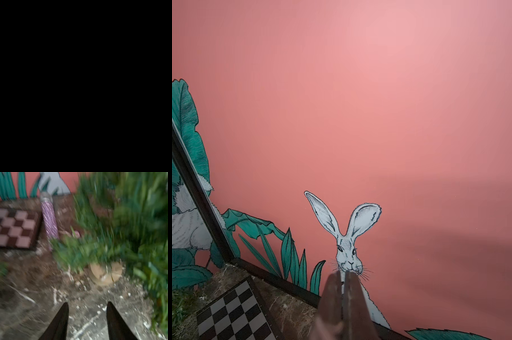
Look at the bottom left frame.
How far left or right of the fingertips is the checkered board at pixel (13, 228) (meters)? Left by 0.237 meters
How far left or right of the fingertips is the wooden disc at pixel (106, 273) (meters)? Right by 0.052 meters
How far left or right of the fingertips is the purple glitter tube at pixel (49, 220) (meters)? Left by 0.129 meters
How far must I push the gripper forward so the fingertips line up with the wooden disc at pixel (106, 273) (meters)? About 0.144 meters
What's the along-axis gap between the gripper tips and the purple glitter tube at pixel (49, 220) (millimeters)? About 279 millimeters
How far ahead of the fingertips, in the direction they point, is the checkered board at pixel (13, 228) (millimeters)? About 241 millimeters
